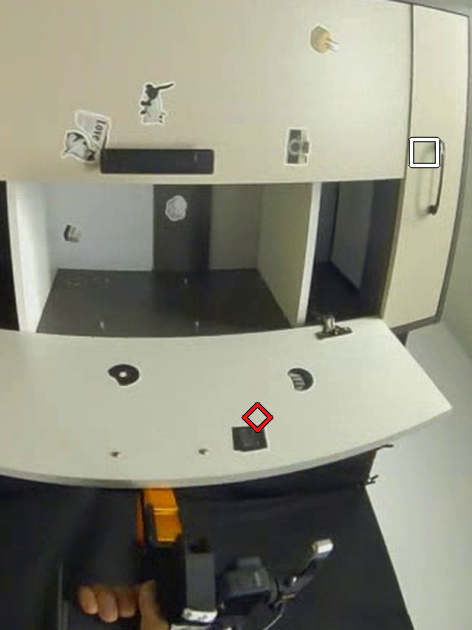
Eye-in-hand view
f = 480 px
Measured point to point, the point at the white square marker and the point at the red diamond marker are 46.7 cm apart.
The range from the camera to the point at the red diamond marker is 58.7 cm.
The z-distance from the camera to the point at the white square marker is 64.6 cm.
